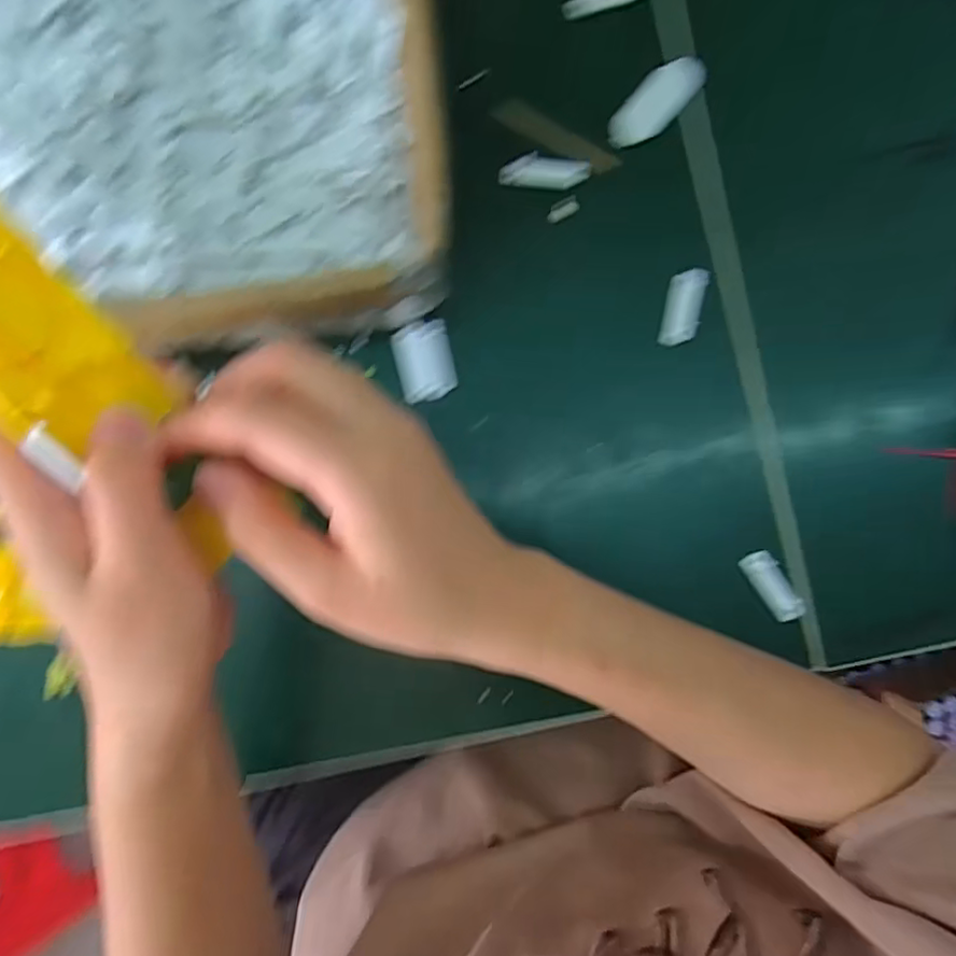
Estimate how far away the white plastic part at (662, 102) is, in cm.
35.2
